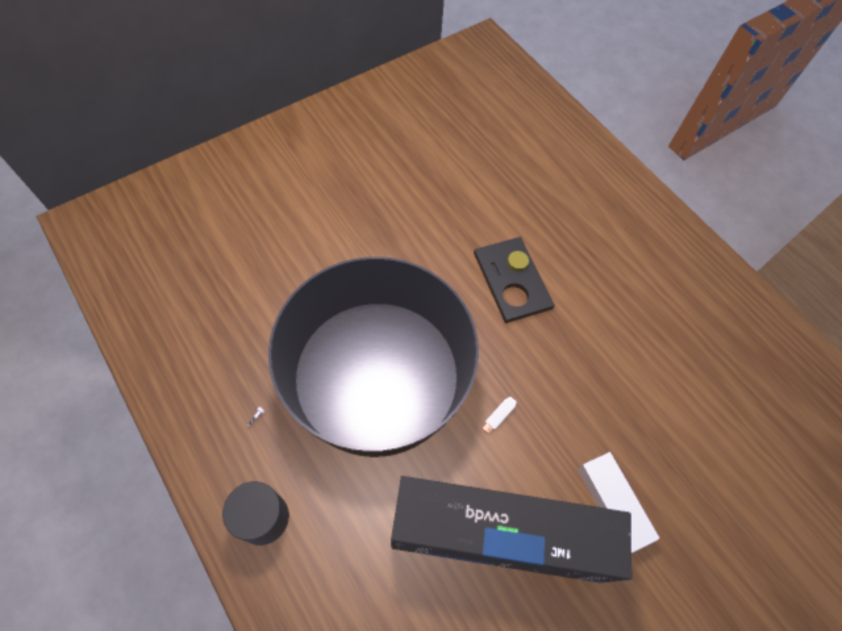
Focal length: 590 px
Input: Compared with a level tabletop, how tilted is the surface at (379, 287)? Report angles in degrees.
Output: 81°
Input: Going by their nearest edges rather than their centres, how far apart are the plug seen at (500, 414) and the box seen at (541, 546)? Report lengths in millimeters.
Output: 68 millimetres
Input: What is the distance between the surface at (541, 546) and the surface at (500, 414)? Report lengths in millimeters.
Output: 150 millimetres
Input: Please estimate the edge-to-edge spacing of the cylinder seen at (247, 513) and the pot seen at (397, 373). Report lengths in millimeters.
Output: 56 millimetres
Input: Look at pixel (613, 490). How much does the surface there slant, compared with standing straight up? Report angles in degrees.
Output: 90°
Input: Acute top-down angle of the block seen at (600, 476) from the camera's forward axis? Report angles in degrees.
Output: 28°
